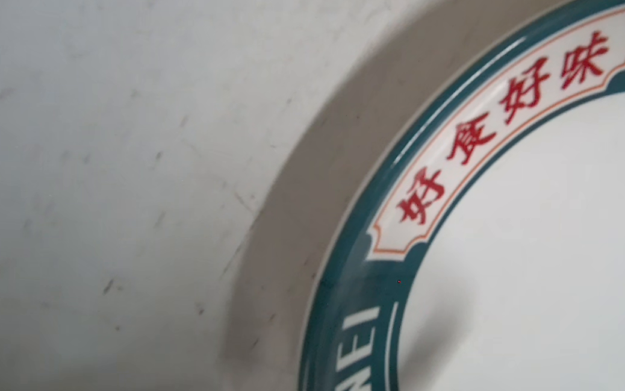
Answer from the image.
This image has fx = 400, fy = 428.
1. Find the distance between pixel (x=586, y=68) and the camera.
It's 0.080 m away.
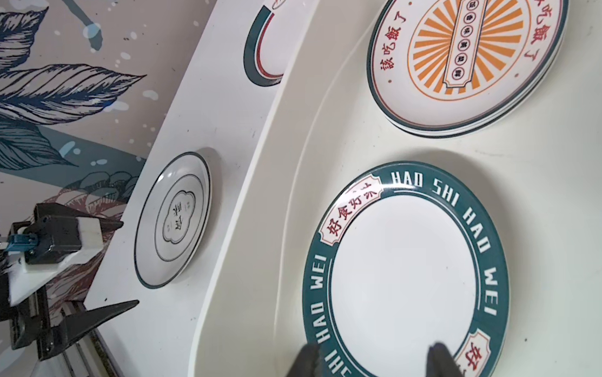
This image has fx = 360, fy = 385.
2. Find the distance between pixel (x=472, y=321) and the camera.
It's 0.239 m away.
